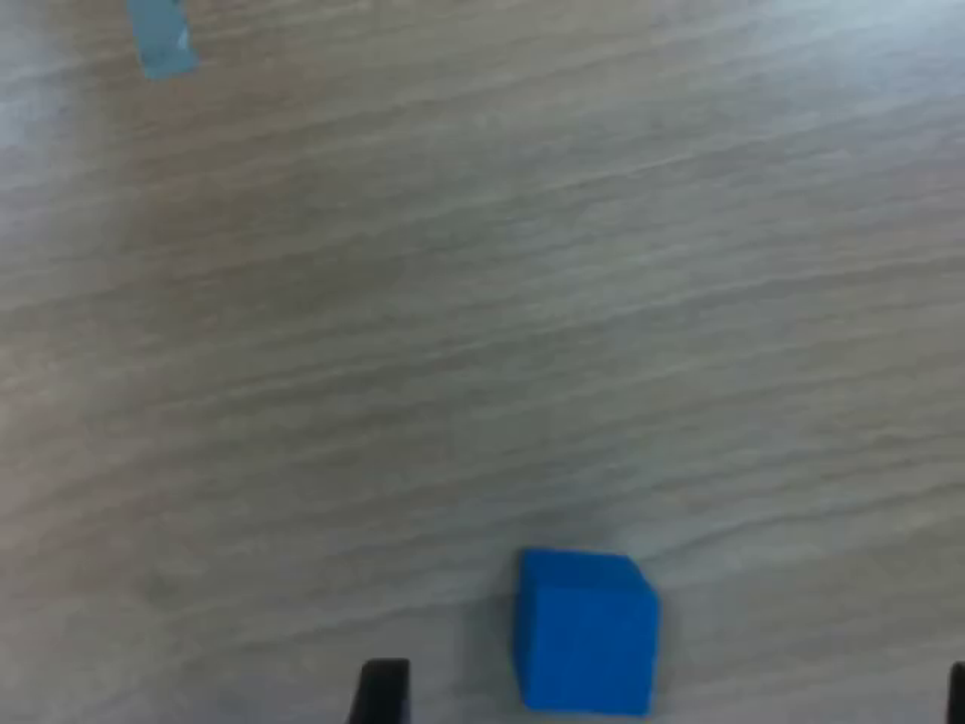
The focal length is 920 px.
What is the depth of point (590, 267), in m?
0.20
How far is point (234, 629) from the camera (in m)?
0.21
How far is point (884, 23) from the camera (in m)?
0.20
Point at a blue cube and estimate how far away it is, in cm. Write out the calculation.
Position in the image: (588, 607)
Edge pixels: (516, 627), (656, 639)
Span in pixels = √((656 - 516)² + (639 - 627)²) = 141 px
Real span ≈ 3.0 cm
Distance from the camera = focal length × real span / span in pixels = 920 × 3.0 / 141 = 19.6 cm
